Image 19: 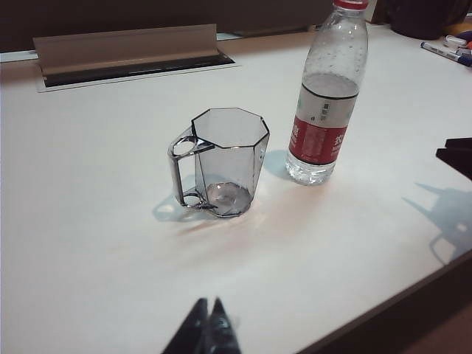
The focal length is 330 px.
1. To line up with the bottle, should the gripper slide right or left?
Right
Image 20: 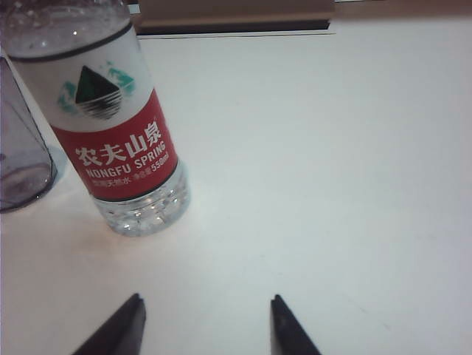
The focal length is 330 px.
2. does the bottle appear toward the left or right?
Left
